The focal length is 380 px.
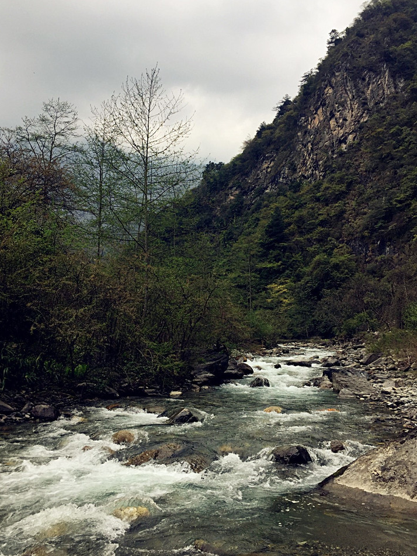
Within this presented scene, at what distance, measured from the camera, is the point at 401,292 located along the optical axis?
88.9 ft

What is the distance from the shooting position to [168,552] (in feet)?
13.7

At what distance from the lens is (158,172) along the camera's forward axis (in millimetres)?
14241

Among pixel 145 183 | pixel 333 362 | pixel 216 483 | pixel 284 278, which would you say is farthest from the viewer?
pixel 284 278

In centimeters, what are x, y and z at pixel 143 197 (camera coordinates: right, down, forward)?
(-243, -301, 1427)

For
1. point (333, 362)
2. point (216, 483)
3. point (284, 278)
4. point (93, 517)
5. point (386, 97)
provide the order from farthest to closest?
1. point (386, 97)
2. point (284, 278)
3. point (333, 362)
4. point (216, 483)
5. point (93, 517)

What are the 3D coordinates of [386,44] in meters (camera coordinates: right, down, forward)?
(32.59, -42.74, 68.58)

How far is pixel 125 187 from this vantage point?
1433cm

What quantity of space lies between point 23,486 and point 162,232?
10.2 m

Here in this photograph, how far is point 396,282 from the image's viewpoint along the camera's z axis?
30.8 meters

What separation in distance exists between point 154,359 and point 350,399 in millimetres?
6504

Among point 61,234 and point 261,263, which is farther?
point 261,263

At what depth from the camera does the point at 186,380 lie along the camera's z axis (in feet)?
46.8

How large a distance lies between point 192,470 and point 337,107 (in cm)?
7401

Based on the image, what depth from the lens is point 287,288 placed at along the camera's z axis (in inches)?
1810

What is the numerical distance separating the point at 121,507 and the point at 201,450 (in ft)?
7.82

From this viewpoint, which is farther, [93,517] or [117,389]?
[117,389]

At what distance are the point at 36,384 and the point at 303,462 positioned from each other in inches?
298

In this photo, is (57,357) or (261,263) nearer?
(57,357)

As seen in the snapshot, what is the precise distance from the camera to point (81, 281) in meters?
11.5

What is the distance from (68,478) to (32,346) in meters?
5.54

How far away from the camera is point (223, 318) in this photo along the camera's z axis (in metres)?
15.7

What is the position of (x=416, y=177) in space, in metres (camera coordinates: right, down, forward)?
(23.59, -11.43, 42.89)
